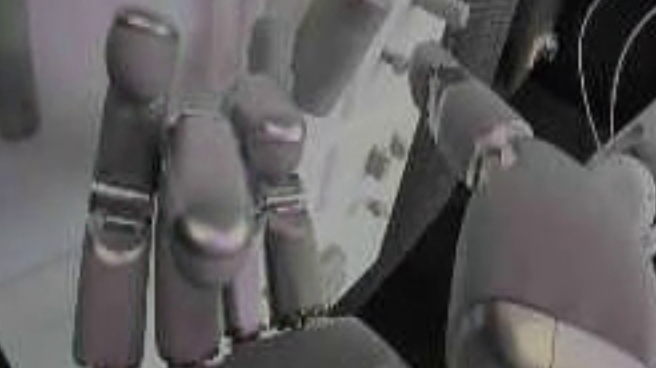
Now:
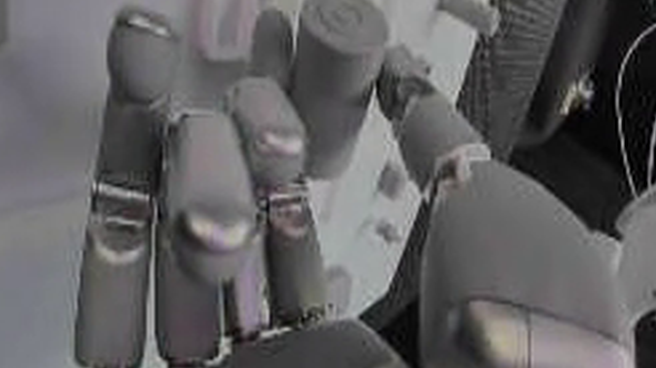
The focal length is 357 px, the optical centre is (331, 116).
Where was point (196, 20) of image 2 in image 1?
[202, 57]
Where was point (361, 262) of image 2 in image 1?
[352, 239]
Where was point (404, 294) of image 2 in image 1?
[386, 267]
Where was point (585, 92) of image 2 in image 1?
[549, 42]
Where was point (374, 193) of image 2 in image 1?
[363, 175]
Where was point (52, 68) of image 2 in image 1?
[82, 132]
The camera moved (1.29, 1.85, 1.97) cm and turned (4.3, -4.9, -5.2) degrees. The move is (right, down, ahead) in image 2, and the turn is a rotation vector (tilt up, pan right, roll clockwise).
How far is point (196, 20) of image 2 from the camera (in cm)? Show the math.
Match in image 1: (202, 57)
Lens distortion: too large to triangulate
Depth by eye ≈ 13.0 cm
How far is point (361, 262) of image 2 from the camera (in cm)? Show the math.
Match in image 1: (352, 239)
Lens distortion: too large to triangulate
Depth by eye ≈ 32.0 cm
